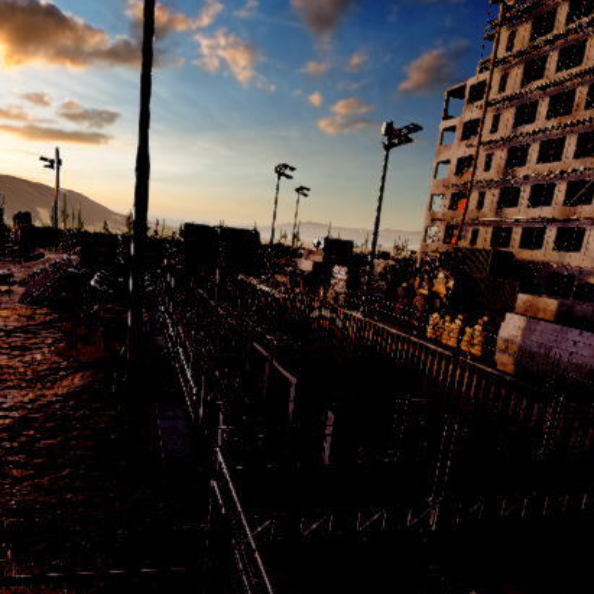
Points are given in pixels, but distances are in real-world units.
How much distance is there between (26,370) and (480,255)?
42.2 meters

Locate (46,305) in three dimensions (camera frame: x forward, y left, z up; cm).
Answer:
(2119, 1190, -51)

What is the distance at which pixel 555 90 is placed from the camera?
4635 cm

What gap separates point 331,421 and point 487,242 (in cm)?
3892

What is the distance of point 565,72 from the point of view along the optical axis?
45.5 m

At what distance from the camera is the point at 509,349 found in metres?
18.3

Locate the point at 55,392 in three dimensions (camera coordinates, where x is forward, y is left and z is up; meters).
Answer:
(10.78, 5.93, -2.38)

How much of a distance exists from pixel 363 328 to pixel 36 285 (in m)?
19.8

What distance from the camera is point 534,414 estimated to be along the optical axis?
16069 mm

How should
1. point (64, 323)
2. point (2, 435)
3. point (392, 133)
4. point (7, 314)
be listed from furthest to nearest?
1. point (392, 133)
2. point (7, 314)
3. point (64, 323)
4. point (2, 435)

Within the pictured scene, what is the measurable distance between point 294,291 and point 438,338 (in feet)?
58.9

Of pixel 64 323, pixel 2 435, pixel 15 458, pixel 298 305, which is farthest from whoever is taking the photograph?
pixel 298 305

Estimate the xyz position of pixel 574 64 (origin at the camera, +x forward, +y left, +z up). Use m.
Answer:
(50.80, -27.67, 22.99)

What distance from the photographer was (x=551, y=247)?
44.9m

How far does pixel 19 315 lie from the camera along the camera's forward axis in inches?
722

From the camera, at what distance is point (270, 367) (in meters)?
29.7

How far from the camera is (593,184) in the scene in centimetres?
4569

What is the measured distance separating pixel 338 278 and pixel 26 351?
22617 mm

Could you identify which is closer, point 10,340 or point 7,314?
point 10,340

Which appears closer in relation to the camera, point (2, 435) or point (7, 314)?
point (2, 435)

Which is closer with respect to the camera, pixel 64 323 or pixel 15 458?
pixel 15 458

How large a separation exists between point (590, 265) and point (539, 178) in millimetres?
10263

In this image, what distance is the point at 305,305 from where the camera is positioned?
36435 mm
